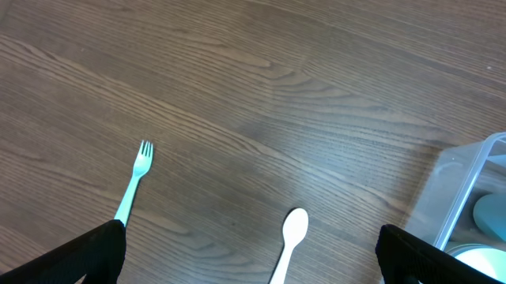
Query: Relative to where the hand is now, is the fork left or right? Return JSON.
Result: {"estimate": "left"}
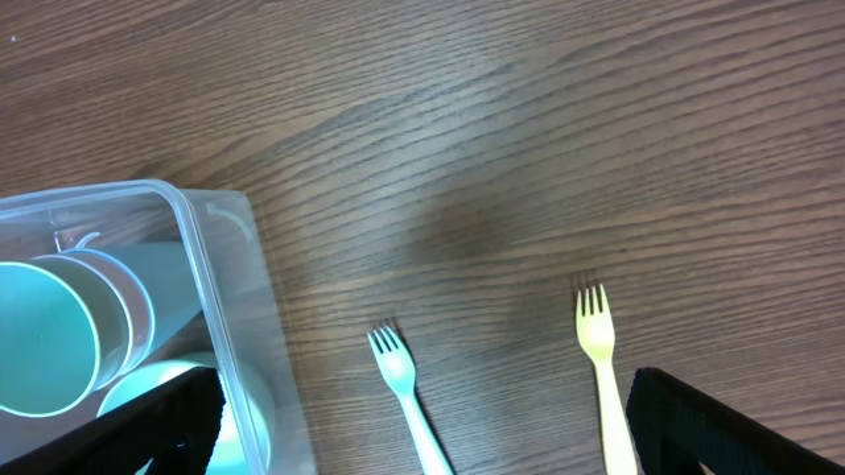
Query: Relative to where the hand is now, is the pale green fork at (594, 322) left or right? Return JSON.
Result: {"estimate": "right"}
